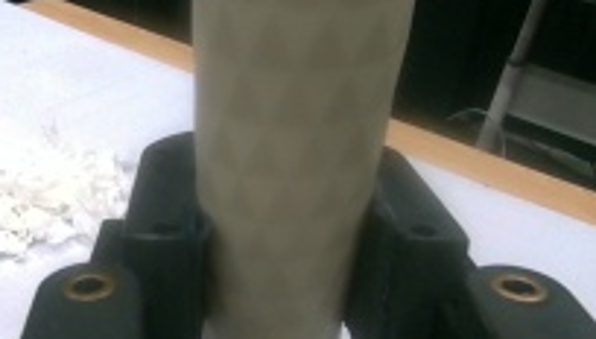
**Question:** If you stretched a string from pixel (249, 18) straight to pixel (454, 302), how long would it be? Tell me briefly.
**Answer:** Around 1.6 inches.

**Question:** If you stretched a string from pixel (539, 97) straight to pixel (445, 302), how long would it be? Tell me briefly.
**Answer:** Around 69.6 inches.

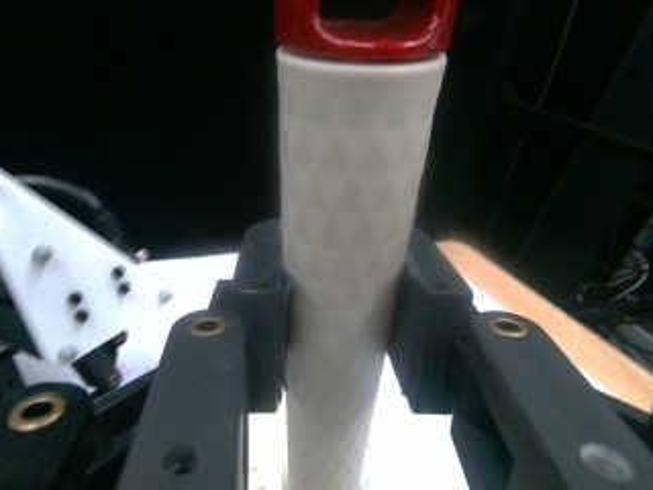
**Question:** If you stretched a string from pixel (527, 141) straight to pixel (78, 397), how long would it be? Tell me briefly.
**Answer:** Around 54.0 inches.

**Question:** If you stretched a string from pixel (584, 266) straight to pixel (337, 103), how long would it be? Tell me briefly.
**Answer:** Around 64.0 inches.

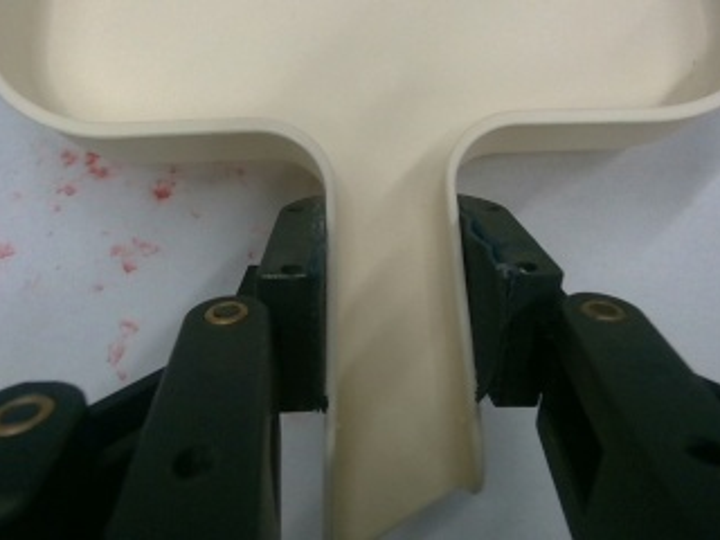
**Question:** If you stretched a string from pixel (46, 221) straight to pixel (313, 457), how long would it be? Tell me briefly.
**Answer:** Around 3.7 inches.

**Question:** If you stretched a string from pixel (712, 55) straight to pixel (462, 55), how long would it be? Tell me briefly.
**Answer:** Around 2.2 inches.

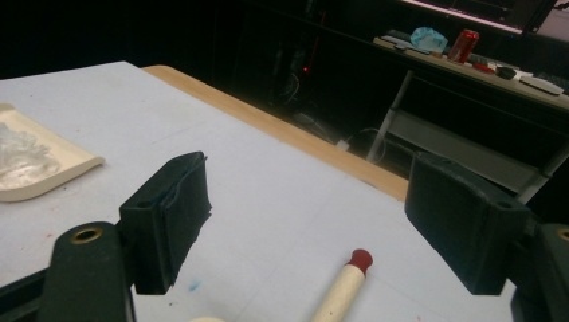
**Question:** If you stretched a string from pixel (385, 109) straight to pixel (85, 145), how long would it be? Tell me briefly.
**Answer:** Around 61.8 inches.

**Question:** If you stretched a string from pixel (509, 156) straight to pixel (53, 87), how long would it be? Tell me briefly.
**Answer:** Around 69.4 inches.

